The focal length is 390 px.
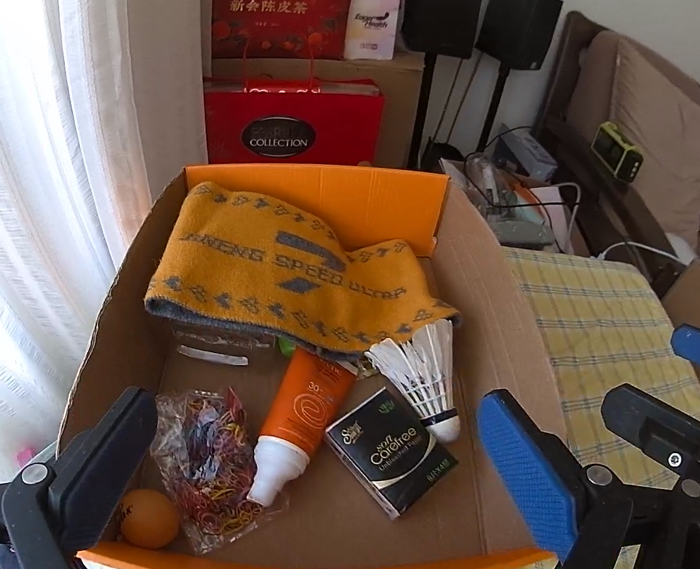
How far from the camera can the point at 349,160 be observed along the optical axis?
631 mm

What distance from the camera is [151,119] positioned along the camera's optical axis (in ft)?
1.166

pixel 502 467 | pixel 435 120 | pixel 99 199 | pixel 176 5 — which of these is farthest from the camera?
pixel 435 120

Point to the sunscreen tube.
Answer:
(300, 416)

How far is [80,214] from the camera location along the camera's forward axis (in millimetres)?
281

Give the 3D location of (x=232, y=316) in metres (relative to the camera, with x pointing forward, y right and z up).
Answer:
(0.225, -0.070, -0.019)

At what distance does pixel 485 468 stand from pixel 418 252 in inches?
8.38

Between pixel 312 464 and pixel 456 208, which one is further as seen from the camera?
pixel 456 208

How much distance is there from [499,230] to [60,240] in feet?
2.179

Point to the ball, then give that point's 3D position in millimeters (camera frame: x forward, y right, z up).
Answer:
(148, 517), at (167, -110, -132)

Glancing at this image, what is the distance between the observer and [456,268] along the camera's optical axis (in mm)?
331

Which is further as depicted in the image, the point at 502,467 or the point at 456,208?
the point at 456,208

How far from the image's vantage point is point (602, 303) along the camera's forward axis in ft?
1.286

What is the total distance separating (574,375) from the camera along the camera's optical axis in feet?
1.042

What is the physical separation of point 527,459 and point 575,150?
3.252ft

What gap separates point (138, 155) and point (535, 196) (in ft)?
2.522

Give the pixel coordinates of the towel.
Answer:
(282, 272)

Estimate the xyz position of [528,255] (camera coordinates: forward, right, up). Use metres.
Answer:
(0.422, 0.211, 0.033)

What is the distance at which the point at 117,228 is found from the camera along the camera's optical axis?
0.291 m

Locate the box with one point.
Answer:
(319,568)

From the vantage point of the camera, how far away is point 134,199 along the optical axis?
28.3cm
